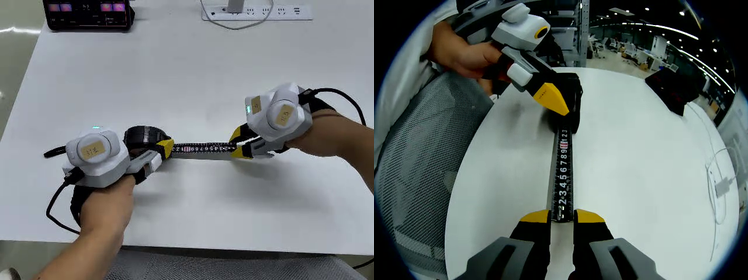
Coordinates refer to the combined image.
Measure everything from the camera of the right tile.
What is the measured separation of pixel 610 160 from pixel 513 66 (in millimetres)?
195

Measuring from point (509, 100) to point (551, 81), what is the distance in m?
0.16

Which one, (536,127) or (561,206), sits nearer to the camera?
(561,206)

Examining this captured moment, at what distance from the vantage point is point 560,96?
0.15 meters

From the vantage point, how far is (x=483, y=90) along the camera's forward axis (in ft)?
0.82

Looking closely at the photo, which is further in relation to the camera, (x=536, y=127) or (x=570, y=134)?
(x=536, y=127)

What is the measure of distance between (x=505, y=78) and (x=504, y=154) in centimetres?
14.0

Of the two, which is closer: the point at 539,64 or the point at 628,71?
the point at 539,64

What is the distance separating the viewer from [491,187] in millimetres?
151

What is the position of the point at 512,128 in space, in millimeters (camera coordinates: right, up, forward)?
(-94, 38, 217)

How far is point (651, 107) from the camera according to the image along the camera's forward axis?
27.1cm

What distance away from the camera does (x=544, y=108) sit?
0.25m

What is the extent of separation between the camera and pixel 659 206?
12.9 centimetres

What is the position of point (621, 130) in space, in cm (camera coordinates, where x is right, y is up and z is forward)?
(11.2, 3.4, 21.3)

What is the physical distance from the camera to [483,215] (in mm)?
126

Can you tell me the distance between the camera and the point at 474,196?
140 mm

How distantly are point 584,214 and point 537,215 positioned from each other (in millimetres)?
38

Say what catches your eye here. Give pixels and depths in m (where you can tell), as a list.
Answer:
- grey mesh chair (421, 169)
- case (570, 107): 0.175 m
- blade (562, 176): 0.134 m
